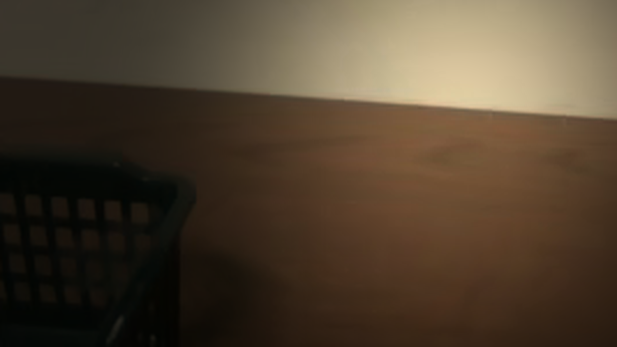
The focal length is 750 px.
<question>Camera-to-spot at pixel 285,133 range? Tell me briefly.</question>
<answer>The depth of the spot at pixel 285,133 is 0.579 meters.</answer>
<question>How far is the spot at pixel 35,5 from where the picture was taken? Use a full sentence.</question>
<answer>The distance from the camera to the spot at pixel 35,5 is 0.635 meters.</answer>
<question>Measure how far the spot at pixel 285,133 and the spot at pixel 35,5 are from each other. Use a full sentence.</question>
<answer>The vector from the spot at pixel 285,133 to the spot at pixel 35,5 has a length of 0.229 meters.</answer>
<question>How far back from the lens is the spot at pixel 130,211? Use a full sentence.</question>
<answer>Relative to the camera, the spot at pixel 130,211 sits at a depth of 0.347 meters.</answer>
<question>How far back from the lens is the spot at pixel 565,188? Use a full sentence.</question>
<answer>From where the picture was taken, the spot at pixel 565,188 is about 0.500 meters away.</answer>
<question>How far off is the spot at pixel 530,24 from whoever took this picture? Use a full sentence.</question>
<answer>Relative to the camera, the spot at pixel 530,24 sits at a depth of 0.570 meters.</answer>
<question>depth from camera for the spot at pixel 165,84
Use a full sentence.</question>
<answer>Seen from the camera, the spot at pixel 165,84 lies at a depth of 0.648 meters.</answer>
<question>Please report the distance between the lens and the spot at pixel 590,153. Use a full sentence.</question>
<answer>The spot at pixel 590,153 appears at a camera distance of 0.542 meters.</answer>
